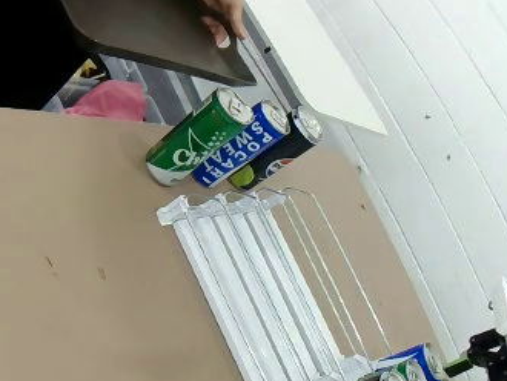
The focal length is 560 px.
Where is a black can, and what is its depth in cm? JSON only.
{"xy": [304, 137], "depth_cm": 68.8}
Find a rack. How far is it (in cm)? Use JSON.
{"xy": [288, 298], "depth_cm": 72.4}
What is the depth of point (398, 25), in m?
1.851
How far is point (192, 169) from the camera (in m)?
0.635
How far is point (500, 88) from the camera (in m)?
1.668
